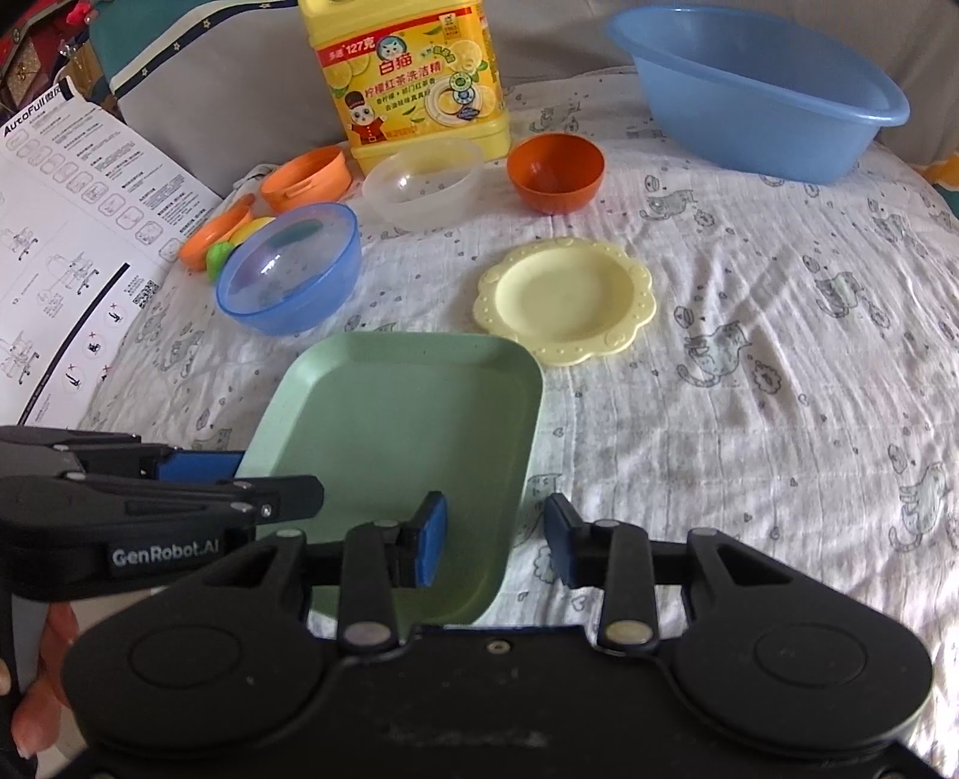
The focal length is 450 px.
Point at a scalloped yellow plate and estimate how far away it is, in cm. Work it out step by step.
Location: (567, 297)
Opposite edges: (473, 320), (652, 283)
Span in pixels = sqrt((652 - 473)**2 + (320 - 283)**2) = 183 px
Real span ~ 9.8 cm
Distance from the camera = focal length * real span / span in pixels = 450 * 9.8 / 183 = 24.1 cm
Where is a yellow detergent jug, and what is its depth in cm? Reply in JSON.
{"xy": [408, 78], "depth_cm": 28.9}
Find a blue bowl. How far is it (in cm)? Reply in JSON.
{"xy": [291, 267], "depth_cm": 29.4}
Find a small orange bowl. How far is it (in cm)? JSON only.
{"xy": [555, 171], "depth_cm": 28.9}
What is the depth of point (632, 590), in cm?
6.7
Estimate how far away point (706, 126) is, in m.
0.262
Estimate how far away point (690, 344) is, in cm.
20.3
